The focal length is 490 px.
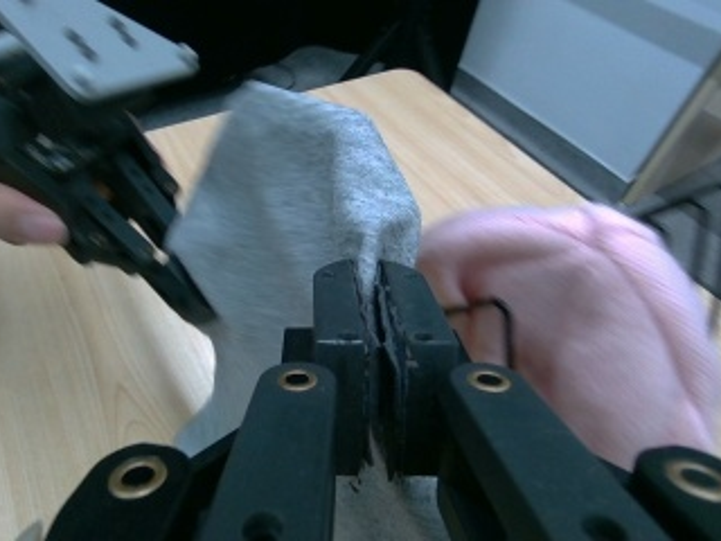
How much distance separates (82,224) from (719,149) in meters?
1.951

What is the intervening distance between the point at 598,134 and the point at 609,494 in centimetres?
162.1

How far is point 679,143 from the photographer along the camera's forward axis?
1.368m

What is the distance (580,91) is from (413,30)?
51.5 cm

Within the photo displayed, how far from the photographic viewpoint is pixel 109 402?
0.315m

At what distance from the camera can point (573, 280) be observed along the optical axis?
6.82 inches

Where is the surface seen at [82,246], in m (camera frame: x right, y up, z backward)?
(-0.123, 0.011, -0.208)

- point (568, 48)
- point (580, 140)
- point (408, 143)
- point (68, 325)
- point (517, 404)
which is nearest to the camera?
point (517, 404)

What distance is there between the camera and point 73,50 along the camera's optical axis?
172 mm

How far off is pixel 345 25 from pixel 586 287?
1.790 meters

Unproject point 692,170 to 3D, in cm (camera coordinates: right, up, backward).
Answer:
(105.4, 32.0, -163.3)

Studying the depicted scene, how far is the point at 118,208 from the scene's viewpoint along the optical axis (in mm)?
240

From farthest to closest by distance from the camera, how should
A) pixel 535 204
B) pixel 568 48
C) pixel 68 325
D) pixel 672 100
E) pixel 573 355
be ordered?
pixel 568 48 > pixel 672 100 > pixel 535 204 > pixel 68 325 > pixel 573 355

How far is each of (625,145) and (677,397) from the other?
1.452 metres

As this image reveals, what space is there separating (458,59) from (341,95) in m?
0.986

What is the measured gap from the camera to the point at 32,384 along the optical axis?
0.314 m

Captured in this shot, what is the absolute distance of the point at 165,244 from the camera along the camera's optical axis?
0.791 feet

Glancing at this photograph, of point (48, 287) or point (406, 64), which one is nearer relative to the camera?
point (48, 287)

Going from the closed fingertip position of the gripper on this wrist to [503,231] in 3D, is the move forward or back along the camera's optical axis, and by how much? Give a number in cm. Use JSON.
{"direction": "forward", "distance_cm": 6.8}

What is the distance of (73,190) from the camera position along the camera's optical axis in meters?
0.207

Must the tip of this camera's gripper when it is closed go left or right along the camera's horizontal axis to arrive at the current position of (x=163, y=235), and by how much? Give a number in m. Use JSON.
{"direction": "left", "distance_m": 0.100}

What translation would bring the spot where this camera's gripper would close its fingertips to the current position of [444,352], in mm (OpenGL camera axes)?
(13, -6, 36)

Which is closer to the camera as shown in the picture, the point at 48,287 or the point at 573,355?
the point at 573,355

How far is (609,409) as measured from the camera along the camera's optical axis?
176mm

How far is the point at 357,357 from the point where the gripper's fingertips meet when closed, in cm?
3.6

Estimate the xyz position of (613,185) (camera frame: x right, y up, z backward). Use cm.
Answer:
(74.1, 24.9, -149.3)

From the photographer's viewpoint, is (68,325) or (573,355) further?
(68,325)
